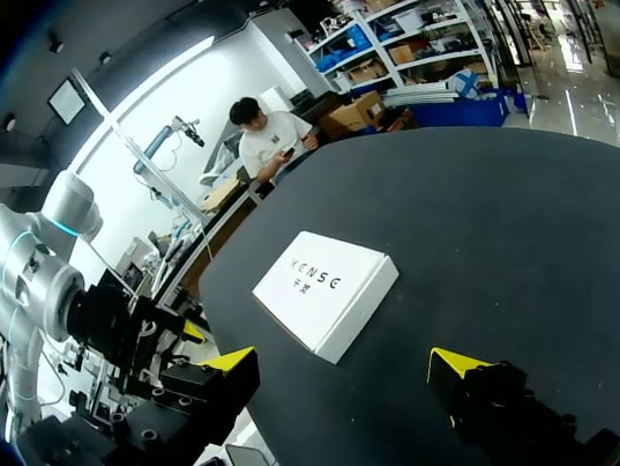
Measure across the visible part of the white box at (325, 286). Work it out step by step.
Real size ~ 14.2 cm
Edge pixels: (290, 332), (356, 246)
Size in the image = sqrt((356 - 290)**2 + (332 - 246)**2) = 108 px
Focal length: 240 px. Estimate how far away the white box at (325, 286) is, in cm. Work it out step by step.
Distance = focal length * real size / size in the image = 240 * 14.2 / 108 = 31.6 cm
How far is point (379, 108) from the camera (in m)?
1.945
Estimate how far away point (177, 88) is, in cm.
207.2
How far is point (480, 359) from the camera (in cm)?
19.0
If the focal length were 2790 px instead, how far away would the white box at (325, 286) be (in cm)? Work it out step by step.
Distance = focal length * real size / size in the image = 2790 * 14.2 / 108 = 366.8 cm
